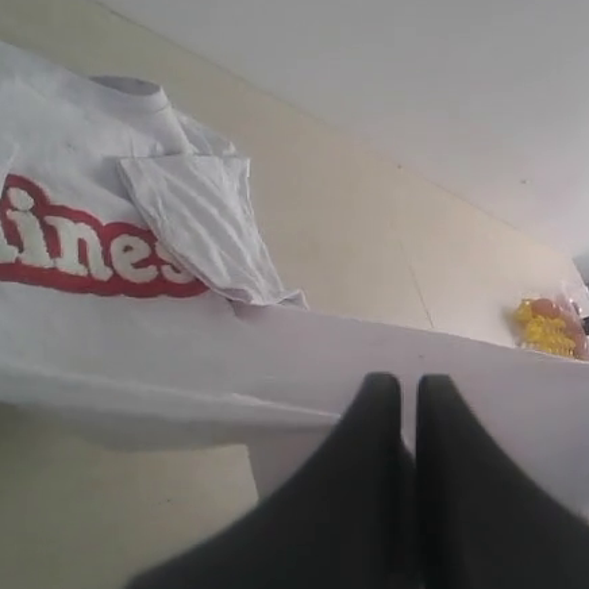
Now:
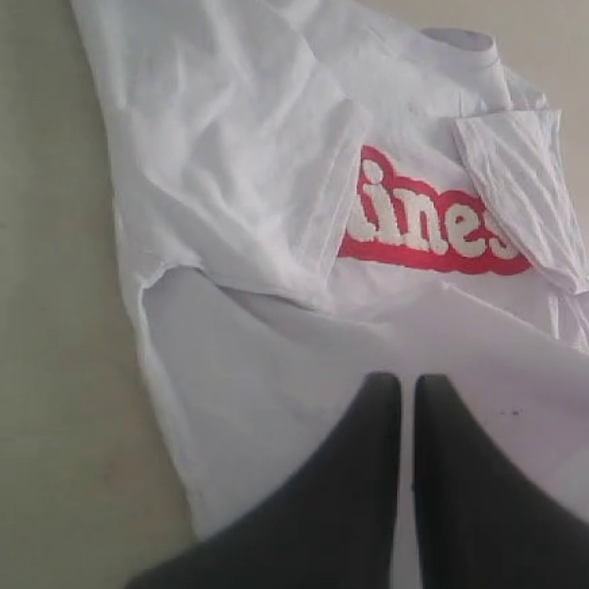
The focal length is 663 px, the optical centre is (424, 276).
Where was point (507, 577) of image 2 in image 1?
on the gripper
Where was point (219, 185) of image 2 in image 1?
out of view
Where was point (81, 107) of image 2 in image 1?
out of view
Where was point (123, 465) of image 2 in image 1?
out of view
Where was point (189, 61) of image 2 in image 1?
out of view
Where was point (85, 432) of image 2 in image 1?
out of view
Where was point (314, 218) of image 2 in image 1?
out of view
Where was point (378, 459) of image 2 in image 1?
on the gripper
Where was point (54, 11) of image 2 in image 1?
out of view
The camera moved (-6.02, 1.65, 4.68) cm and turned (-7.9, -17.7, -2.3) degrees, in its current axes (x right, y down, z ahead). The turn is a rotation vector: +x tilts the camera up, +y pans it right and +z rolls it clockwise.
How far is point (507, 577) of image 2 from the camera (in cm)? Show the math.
Match in image 1: it moves with the camera, so can't triangulate
Depth ≈ 5.5 cm
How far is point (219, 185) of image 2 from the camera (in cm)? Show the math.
Match in image 1: out of view, so can't triangulate
Depth ≈ 35.5 cm
